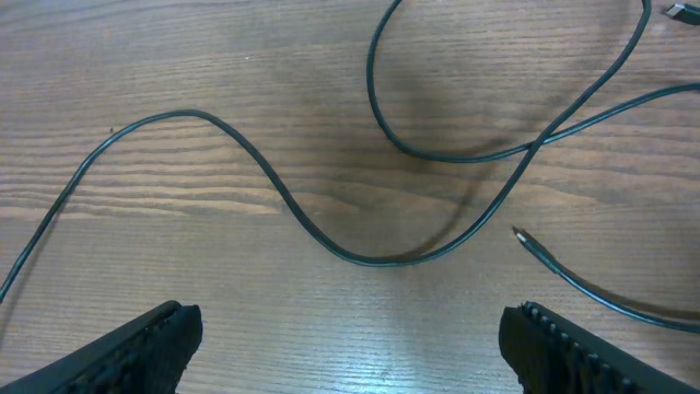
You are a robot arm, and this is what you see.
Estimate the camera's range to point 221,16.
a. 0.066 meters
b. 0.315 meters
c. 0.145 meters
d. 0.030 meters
b. 0.315 meters
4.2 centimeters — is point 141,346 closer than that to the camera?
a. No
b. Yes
a. No
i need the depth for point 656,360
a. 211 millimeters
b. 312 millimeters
a. 211 millimeters
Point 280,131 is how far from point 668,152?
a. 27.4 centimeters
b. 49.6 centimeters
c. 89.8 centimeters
a. 27.4 centimeters
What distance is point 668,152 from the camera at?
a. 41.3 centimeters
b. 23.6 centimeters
b. 23.6 centimeters
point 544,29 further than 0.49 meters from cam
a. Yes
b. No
b. No
